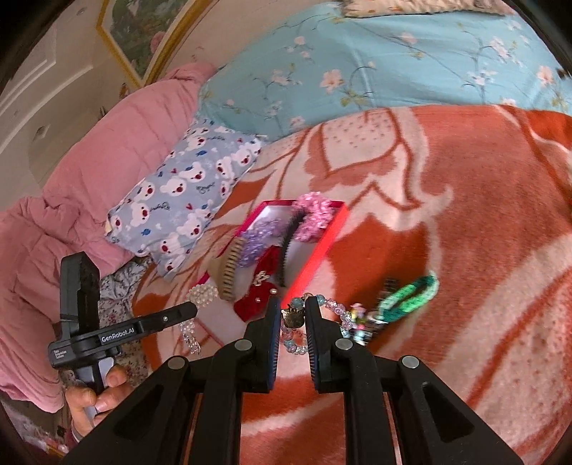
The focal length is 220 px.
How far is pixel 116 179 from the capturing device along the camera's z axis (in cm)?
49.8

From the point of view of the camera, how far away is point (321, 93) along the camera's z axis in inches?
18.45

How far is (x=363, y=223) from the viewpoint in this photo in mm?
340

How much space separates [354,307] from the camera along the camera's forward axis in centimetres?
25.9

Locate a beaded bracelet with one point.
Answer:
[324, 315]

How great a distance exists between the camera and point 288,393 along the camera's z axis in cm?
21.7

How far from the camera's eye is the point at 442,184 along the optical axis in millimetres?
291

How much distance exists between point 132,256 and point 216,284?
44.7 centimetres

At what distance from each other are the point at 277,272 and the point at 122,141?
0.642 metres

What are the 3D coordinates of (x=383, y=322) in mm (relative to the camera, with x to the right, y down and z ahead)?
(104, 87, 221)

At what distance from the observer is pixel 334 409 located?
17.9 cm

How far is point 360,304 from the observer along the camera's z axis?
258 millimetres

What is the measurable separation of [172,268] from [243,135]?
0.487m

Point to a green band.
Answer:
(411, 293)

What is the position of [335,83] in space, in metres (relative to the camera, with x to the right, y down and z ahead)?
(0.110, -0.400, 0.428)

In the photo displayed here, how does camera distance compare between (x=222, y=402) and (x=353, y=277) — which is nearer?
(x=222, y=402)

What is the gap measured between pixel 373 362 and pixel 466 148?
0.426 meters

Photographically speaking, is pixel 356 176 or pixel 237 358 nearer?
pixel 237 358

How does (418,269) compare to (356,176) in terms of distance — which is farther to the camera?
(356,176)
